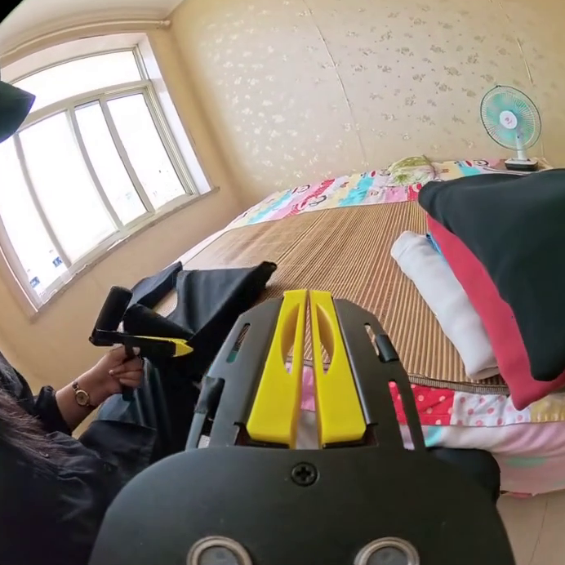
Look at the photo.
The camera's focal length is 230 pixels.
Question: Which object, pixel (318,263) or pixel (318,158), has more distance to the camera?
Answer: pixel (318,158)

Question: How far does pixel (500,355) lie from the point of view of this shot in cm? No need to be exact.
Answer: 17

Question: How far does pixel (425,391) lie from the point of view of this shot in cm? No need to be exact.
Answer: 25

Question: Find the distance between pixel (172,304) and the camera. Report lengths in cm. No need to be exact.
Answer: 83

